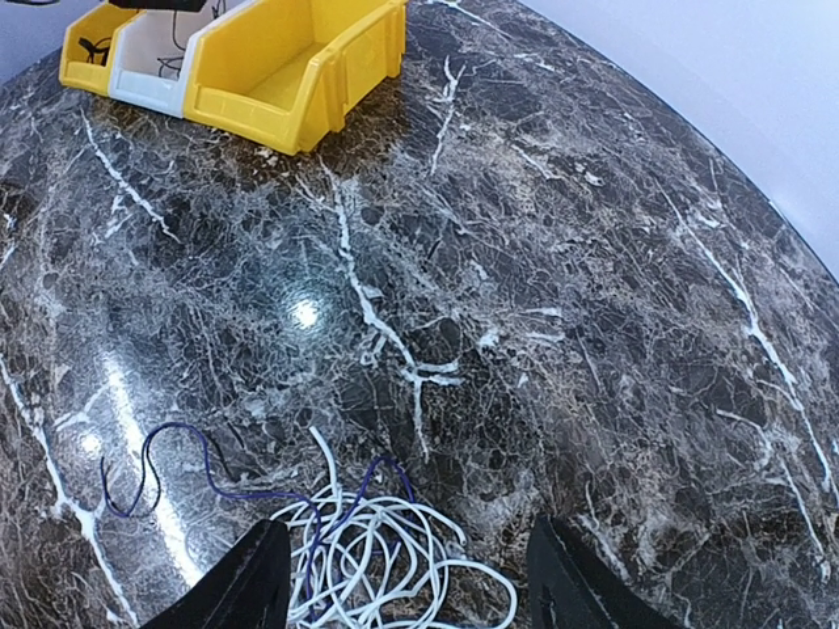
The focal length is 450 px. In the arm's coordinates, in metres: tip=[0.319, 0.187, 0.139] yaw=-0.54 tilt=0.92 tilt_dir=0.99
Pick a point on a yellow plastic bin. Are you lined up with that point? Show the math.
Yellow plastic bin: at (278, 75)
Where the gripper would land if lowered straight down: (398, 535)
Offset right in the picture ≈ -0.114 m
Offset up in the picture ≈ 0.369 m
Picture right, in the arm's axes = (cos(yaw), sin(yaw)) = (cos(-0.54), sin(-0.54)) = (0.858, -0.514)
Picture up, in the arm's axes = (-sin(yaw), cos(yaw)) = (0.514, 0.858)
Move = offset right × picture right + offset up × picture up = -0.114 × (0.858, -0.514) + 0.369 × (0.514, 0.858) = (0.092, 0.375) m
Goal = tip + move = (0.319, 0.187) + (0.092, 0.375) = (0.411, 0.562) m
Length of the move = √(0.092² + 0.375²) = 0.386 m
Lined up (within 0.02 m)? 0.386 ≥ 0.02, so no
